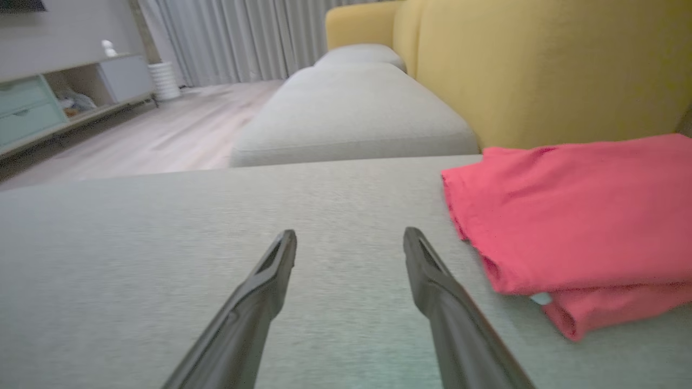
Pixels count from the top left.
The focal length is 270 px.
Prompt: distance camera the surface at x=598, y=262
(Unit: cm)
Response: 15.1 cm.

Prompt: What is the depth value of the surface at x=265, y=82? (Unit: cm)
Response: 324.3 cm.

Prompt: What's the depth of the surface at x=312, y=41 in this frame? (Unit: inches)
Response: 123.6 in.

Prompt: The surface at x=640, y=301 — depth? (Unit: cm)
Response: 14.1 cm.

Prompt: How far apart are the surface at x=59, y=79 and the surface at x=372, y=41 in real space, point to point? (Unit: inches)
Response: 99.8 in.

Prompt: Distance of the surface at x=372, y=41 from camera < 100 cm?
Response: No.

